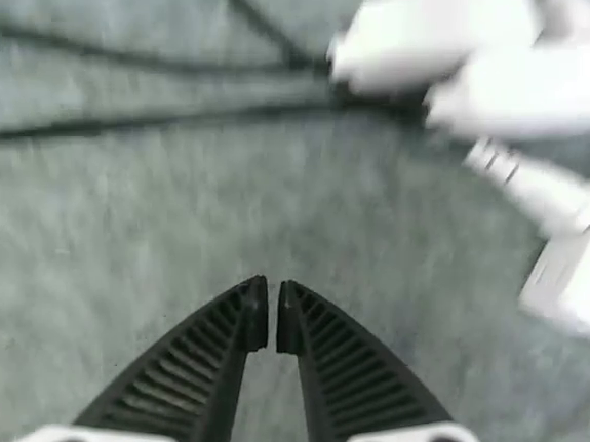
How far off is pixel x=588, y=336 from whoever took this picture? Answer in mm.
About 150 mm from the camera.
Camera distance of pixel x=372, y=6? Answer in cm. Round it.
Its depth is about 12 cm.
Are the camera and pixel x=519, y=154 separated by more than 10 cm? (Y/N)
Y
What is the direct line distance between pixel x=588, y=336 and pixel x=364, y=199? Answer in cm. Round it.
roughly 8 cm
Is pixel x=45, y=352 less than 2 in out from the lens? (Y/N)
N
